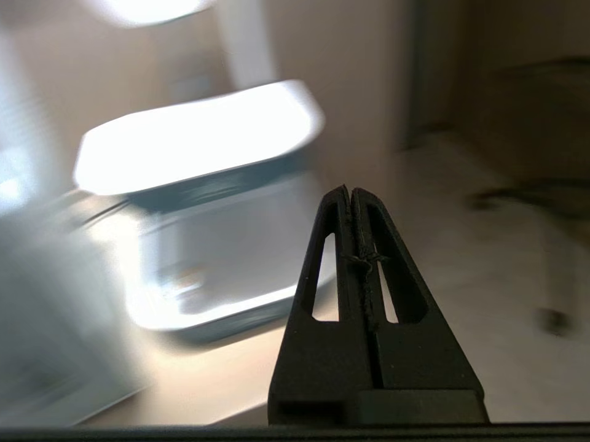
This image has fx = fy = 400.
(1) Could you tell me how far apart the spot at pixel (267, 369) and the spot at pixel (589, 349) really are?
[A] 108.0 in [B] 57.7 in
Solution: B
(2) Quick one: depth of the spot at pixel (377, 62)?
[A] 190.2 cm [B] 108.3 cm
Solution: B
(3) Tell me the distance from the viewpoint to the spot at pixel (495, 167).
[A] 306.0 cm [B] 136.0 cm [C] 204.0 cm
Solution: C
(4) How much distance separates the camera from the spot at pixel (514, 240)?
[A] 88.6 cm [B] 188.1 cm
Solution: B
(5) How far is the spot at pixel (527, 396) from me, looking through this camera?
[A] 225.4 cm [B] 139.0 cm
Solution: B
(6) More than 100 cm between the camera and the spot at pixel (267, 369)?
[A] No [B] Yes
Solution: A
